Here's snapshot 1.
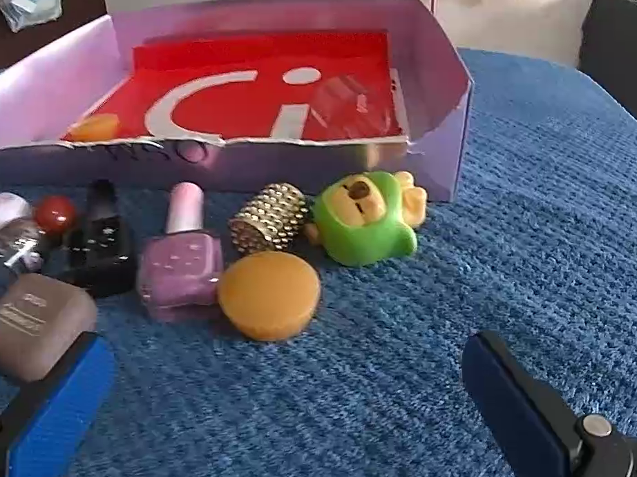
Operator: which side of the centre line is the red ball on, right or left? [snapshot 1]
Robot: Left.
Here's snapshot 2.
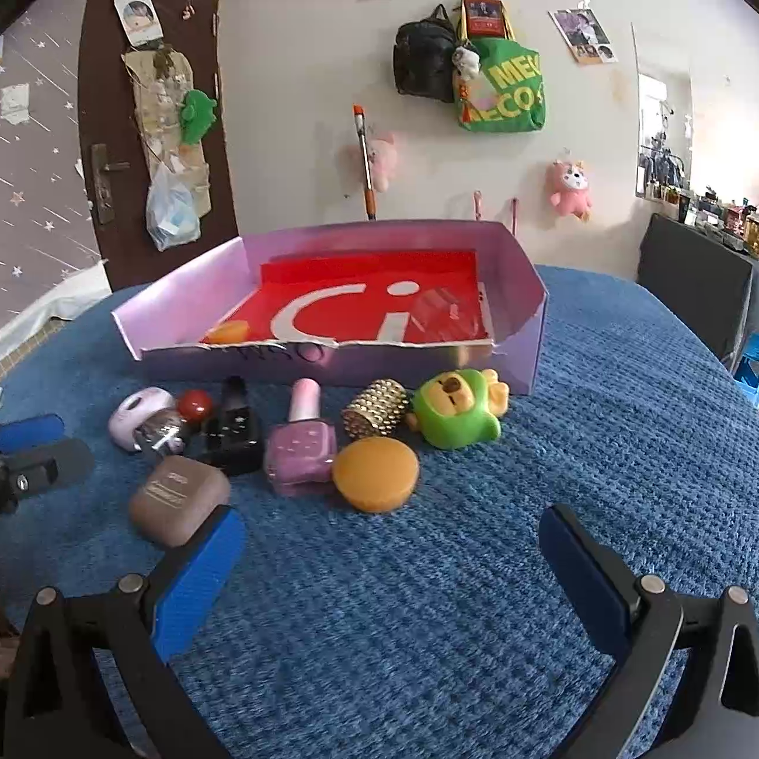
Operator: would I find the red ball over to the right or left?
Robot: Left.
